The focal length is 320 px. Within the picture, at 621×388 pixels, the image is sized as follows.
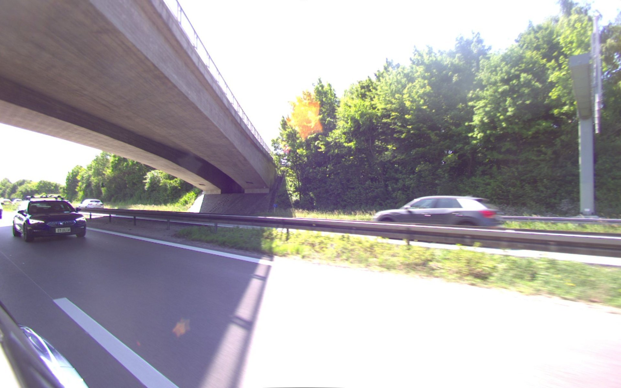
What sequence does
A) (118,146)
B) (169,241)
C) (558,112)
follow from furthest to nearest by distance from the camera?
1. (118,146)
2. (558,112)
3. (169,241)

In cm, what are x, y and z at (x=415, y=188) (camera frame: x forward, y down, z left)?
(2963, -42, -1005)

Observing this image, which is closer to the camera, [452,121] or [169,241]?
[169,241]

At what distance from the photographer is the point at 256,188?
158 feet

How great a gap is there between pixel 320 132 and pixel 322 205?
8166mm

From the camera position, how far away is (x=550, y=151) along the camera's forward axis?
2210cm

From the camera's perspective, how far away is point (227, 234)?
11.3m

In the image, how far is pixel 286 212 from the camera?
39594 mm

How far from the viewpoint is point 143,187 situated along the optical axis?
69351 millimetres

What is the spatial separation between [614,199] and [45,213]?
3218 centimetres

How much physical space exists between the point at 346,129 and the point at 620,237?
28.6 m

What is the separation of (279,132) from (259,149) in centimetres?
416

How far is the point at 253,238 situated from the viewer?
9.98 m

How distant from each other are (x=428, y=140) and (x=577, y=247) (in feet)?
84.8

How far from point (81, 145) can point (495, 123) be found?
1351 inches

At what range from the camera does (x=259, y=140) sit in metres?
36.9

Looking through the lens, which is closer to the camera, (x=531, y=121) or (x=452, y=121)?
(x=531, y=121)

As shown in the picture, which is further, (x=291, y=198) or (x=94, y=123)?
(x=291, y=198)

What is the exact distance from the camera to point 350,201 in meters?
34.2

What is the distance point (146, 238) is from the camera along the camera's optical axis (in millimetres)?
11921

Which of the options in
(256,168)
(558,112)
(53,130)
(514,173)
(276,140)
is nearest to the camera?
(558,112)

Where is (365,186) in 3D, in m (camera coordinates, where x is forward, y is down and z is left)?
(33.33, -0.61, -6.19)

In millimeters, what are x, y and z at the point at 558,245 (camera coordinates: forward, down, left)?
(5379, 849, -4211)
